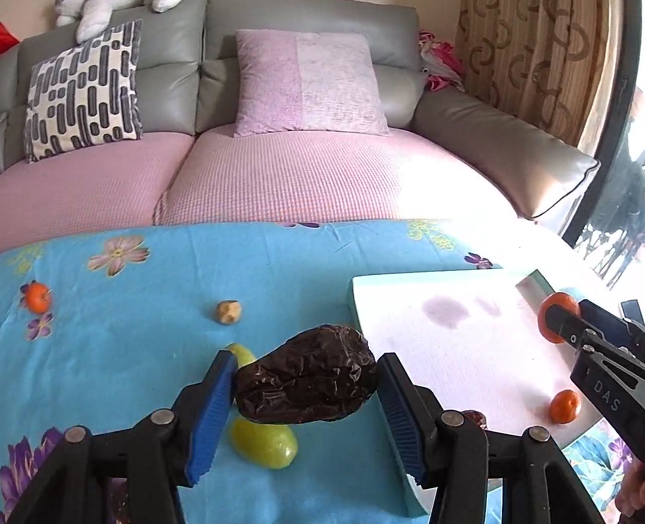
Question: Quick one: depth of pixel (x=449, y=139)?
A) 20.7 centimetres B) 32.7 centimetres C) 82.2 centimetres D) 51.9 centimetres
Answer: C)

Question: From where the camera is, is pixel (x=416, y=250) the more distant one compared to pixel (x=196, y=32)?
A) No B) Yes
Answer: A)

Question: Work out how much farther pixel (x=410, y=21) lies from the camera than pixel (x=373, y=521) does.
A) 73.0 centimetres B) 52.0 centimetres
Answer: A)

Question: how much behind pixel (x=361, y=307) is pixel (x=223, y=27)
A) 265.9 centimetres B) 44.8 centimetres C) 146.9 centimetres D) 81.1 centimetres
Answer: B)

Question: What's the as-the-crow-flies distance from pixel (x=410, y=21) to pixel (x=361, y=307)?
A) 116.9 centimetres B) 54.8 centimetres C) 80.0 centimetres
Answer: A)

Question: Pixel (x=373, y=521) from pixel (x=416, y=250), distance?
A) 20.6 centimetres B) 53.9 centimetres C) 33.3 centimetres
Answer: C)

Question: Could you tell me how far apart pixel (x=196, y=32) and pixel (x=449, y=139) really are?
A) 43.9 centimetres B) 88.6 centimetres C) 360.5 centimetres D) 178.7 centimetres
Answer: B)

